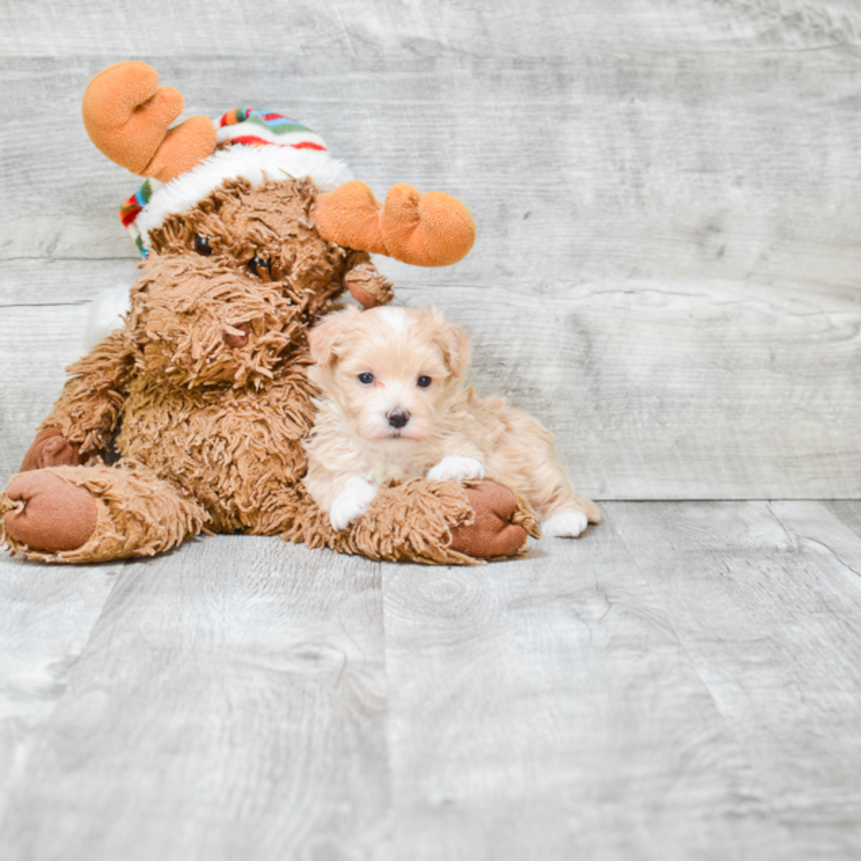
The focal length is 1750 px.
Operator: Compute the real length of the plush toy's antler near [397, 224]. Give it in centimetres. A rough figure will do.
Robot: 11
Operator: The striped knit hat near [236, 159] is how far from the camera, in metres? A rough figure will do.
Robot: 1.22
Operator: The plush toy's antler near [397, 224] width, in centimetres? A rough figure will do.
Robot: 5
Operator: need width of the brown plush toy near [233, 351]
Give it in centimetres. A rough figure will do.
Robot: 32
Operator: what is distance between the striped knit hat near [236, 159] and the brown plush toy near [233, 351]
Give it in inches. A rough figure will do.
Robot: 5
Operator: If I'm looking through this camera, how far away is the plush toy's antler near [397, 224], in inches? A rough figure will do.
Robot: 47
